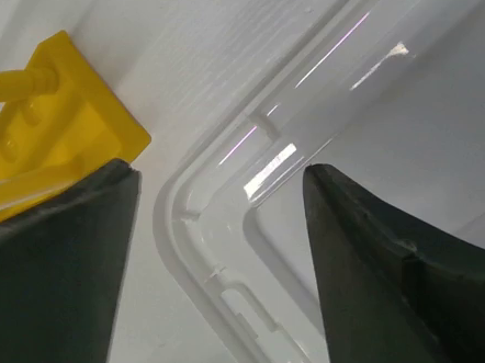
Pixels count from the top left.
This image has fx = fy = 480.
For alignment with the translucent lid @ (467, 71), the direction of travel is right.
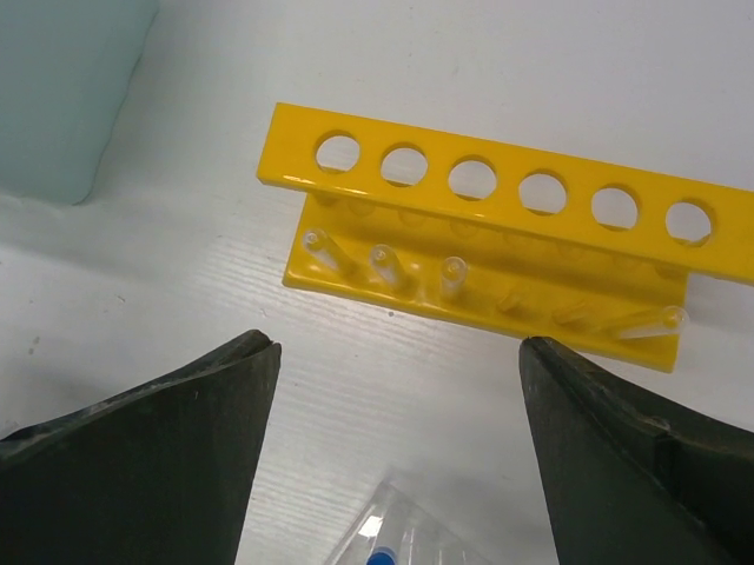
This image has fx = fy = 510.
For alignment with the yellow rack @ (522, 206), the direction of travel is right.
